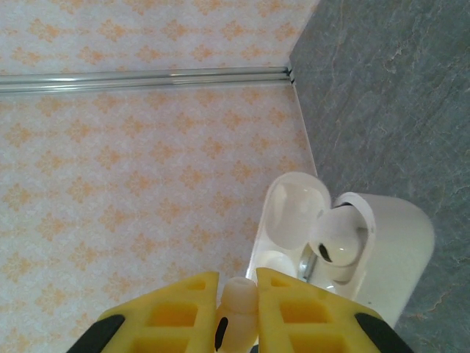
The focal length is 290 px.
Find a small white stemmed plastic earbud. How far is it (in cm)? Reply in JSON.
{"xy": [335, 242], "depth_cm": 8.3}
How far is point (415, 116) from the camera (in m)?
0.38
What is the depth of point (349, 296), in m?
0.09
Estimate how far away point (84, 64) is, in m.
0.65
